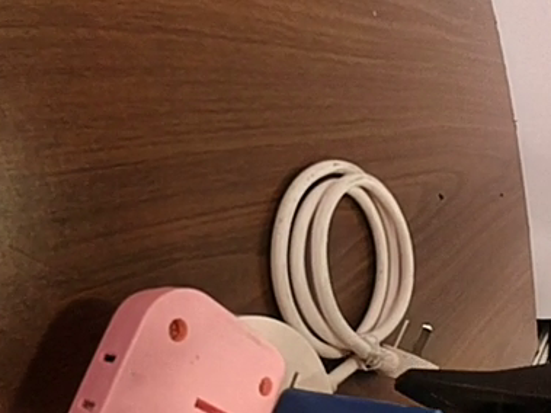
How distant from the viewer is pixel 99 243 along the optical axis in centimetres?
15.1

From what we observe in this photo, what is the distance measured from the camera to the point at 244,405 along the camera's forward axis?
13.0 cm

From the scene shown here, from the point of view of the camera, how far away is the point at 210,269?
0.607ft

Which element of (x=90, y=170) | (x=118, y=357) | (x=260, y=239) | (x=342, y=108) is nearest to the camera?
(x=118, y=357)

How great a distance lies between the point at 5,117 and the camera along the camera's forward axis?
130mm

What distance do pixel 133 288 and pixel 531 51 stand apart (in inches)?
24.96

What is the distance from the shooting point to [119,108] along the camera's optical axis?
161 millimetres

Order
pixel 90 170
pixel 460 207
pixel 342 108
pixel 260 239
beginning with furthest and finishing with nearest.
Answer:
1. pixel 460 207
2. pixel 342 108
3. pixel 260 239
4. pixel 90 170

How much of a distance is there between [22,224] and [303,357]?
108mm

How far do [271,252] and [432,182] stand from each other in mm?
186

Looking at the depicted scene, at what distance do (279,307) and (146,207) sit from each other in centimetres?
7.7

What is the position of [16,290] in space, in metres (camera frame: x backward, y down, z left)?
(-0.128, 0.023, 0.076)

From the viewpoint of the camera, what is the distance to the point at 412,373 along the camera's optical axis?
0.562 ft

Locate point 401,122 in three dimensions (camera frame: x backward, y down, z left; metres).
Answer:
(-0.318, -0.057, -0.084)

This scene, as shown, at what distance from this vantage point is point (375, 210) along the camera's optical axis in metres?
0.267

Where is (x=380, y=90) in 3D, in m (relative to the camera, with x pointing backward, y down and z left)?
(-0.300, -0.074, -0.065)

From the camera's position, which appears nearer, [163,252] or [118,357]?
[118,357]

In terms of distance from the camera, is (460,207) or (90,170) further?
(460,207)

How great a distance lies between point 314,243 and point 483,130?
0.321 metres

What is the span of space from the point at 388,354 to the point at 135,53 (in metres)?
0.182

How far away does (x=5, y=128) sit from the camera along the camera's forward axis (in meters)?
0.130

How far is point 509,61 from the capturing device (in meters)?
0.612

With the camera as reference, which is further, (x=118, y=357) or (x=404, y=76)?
(x=404, y=76)
